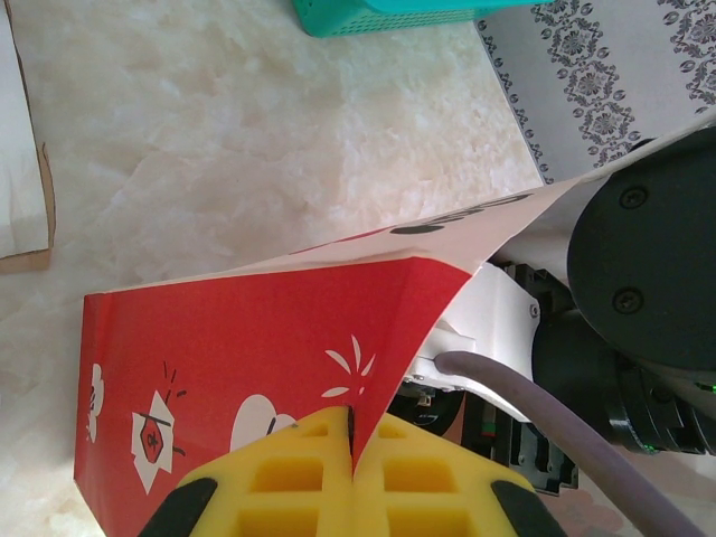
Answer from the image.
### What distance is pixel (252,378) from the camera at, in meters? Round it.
0.13 m

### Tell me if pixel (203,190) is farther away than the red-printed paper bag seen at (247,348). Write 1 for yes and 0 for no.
1

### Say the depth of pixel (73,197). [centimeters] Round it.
29 cm

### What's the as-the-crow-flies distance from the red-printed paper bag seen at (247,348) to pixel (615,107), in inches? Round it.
26 in

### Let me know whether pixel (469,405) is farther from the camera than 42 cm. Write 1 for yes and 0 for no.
0

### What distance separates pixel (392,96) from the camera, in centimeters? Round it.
48 cm

